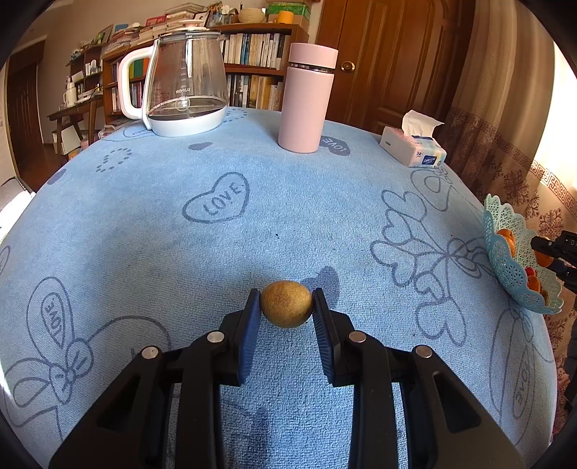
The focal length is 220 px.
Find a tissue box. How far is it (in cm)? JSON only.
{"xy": [415, 152], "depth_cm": 33.0}
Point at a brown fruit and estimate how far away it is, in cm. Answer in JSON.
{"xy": [285, 300], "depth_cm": 10.7}
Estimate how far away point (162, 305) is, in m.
0.12
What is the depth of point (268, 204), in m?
0.21
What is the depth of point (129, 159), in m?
0.23
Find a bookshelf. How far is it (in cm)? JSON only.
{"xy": [233, 69], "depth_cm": 88.9}
